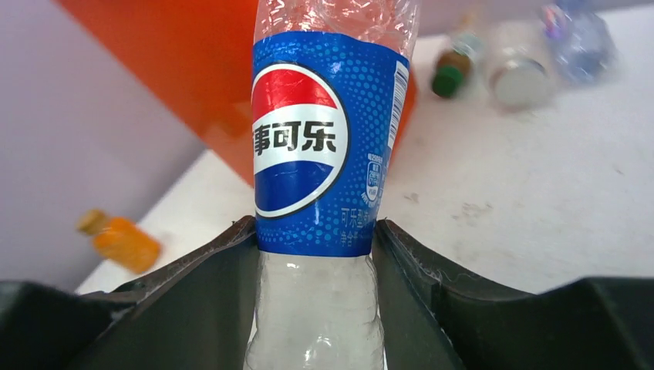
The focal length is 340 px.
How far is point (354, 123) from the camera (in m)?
0.112
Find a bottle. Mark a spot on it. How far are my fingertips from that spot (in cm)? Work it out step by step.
Where the fingertips would meet: at (317, 225), depth ≈ 14.9 cm
Bottle: at (123, 244), depth ≈ 50.3 cm
Forward = object depth − fingertip depth = 50.3 − 14.9 = 35.4 cm
Right of the fingertips ≈ -30.1 cm
Down from the fingertips ≈ 7.3 cm
Distance = √(forward² + right² + down²) = √(35.4² + (-30.1)² + 7.3²) = 47.0 cm
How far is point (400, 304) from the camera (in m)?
0.101
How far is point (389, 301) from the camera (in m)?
0.117
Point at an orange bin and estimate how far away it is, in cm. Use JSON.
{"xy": [180, 40], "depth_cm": 29.9}
